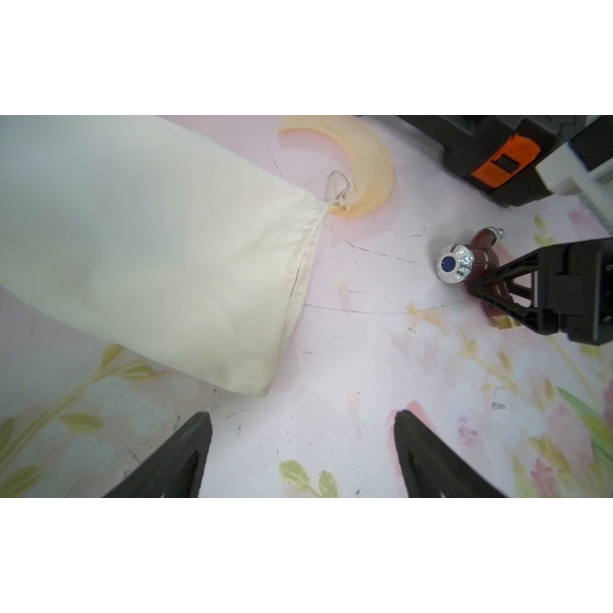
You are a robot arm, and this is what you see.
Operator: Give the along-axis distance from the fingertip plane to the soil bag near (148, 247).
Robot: 5.1 inches
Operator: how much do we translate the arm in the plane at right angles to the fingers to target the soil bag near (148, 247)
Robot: 5.4 inches to the left, 1.6 inches up
